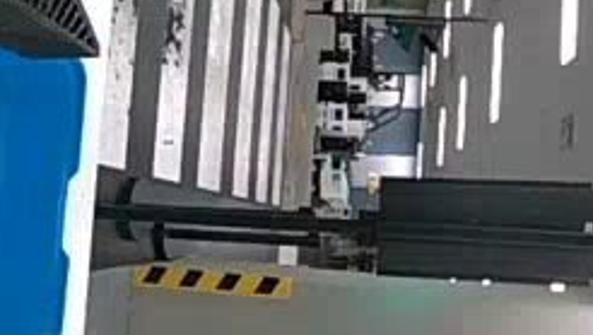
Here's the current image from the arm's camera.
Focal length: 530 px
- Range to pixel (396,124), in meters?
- 8.984 meters
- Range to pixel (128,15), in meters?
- 2.445 meters
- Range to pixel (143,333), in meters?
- 2.516 meters
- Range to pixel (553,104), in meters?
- 4.797 meters
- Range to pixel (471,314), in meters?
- 2.343 meters
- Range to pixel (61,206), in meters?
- 0.527 meters
